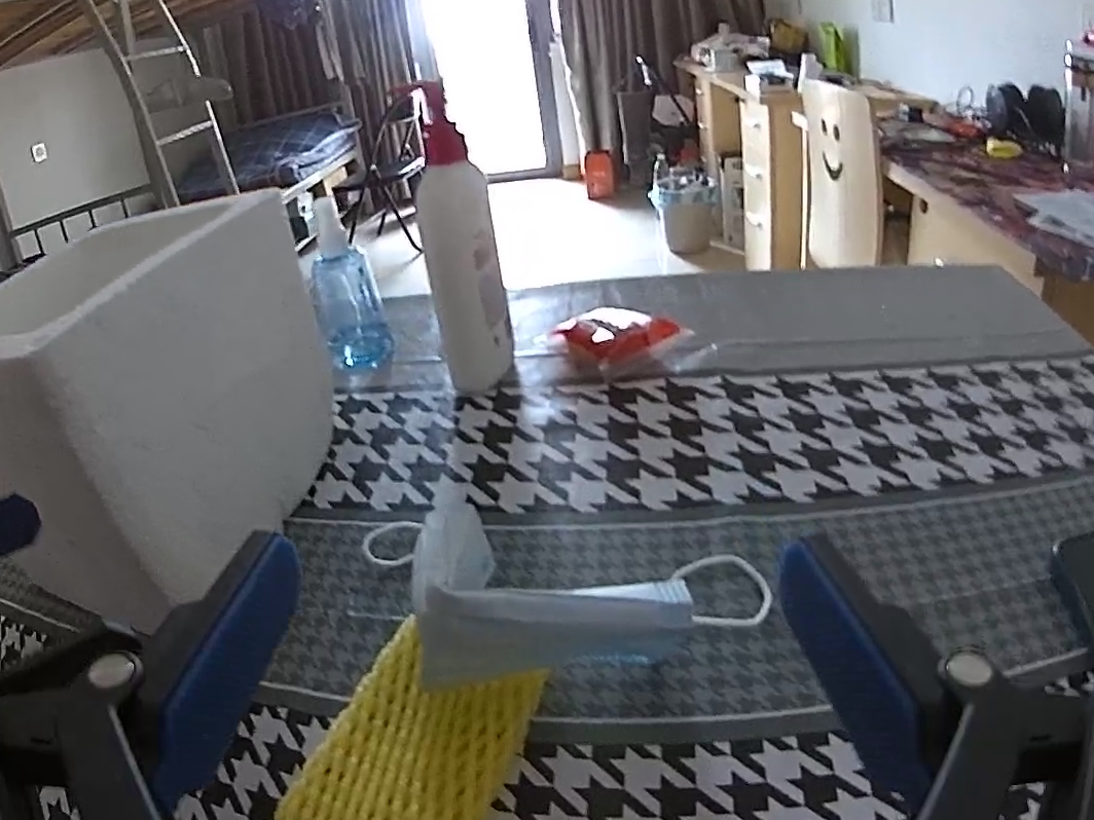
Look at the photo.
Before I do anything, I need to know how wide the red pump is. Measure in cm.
4.3cm.
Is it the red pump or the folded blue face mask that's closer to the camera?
The folded blue face mask.
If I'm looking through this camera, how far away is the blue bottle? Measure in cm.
43.5cm.
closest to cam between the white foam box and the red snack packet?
The white foam box.
